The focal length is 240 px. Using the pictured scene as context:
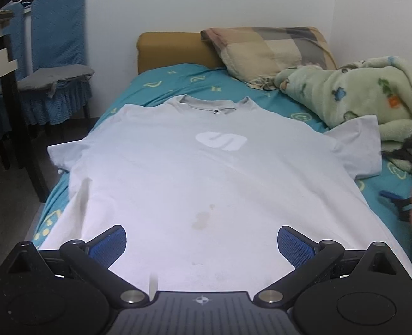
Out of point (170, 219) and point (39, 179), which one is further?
point (39, 179)

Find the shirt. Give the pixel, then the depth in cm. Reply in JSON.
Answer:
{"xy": [207, 179], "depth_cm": 36.3}

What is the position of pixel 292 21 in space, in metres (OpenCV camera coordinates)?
(0.500, -0.836, 1.093)

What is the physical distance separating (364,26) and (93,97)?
5.185 ft

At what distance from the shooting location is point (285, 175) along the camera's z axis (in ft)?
1.25

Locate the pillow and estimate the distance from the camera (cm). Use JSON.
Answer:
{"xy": [273, 52], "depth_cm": 94.8}

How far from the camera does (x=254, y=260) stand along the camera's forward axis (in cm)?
25.1

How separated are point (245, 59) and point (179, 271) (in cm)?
89.9

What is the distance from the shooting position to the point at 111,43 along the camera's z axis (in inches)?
43.09

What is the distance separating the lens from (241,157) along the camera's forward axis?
41.7 cm

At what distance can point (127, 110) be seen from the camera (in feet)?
1.67

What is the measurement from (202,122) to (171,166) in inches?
6.89

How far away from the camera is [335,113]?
1.905 ft

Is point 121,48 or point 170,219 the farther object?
point 121,48

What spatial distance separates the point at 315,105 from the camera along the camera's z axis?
658 millimetres

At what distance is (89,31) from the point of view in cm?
103.7

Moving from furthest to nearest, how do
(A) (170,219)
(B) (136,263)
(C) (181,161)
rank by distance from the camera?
(C) (181,161), (A) (170,219), (B) (136,263)

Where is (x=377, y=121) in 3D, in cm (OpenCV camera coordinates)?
(42.9, -11.8, 46.6)

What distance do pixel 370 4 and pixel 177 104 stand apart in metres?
1.13
